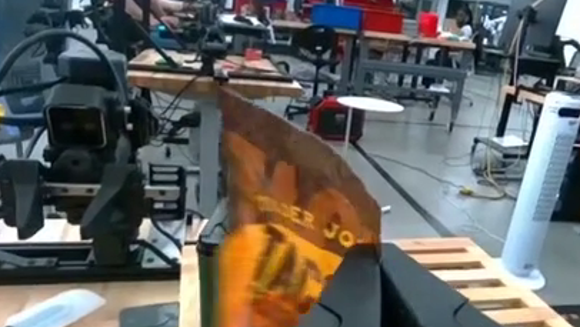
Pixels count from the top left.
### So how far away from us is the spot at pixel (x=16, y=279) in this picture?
It's about 581 mm away.

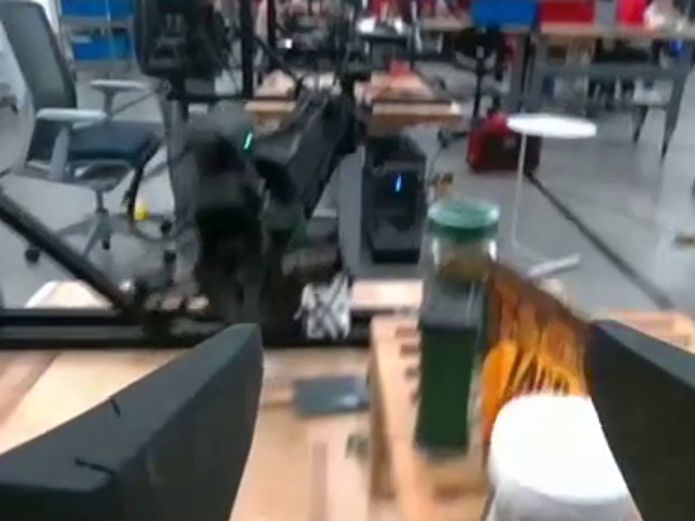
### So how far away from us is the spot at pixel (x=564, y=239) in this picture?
It's about 3130 mm away.

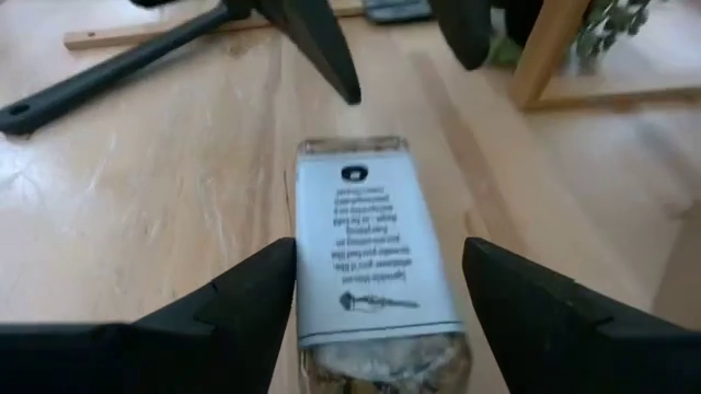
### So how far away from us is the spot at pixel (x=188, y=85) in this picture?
It's about 217 mm away.

